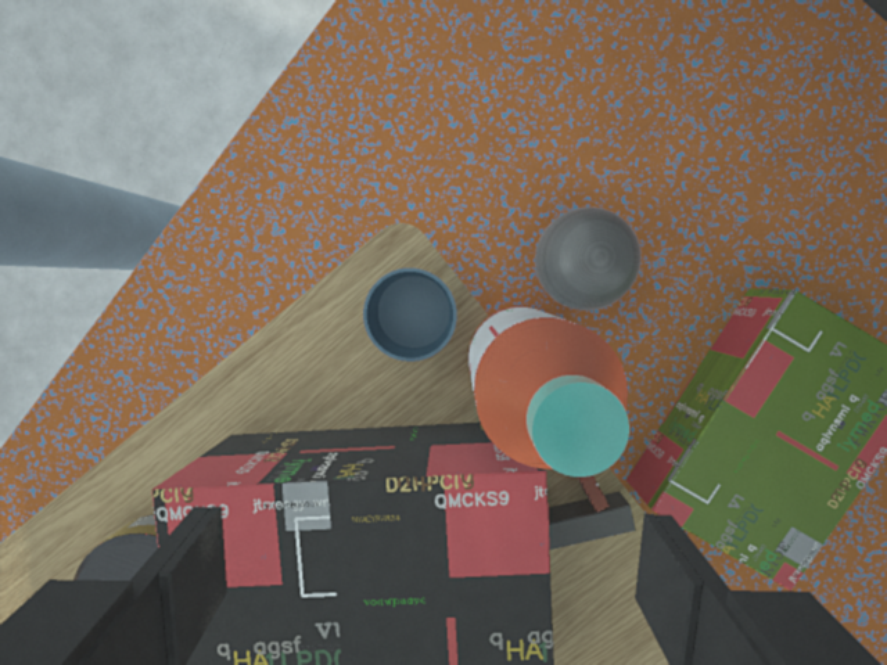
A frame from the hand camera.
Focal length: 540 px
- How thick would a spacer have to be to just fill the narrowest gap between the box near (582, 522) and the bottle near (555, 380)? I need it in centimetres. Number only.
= 6.8
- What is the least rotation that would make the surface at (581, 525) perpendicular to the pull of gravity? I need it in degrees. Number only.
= 1
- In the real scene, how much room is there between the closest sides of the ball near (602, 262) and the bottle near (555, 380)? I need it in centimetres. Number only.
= 0.8
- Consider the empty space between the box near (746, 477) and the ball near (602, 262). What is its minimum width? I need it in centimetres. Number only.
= 7.1
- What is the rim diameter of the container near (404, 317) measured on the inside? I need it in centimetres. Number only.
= 4.8
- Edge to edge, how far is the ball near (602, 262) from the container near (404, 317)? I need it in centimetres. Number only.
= 4.9
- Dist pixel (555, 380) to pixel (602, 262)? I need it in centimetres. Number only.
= 11.5
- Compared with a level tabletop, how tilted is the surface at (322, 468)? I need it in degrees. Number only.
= 90
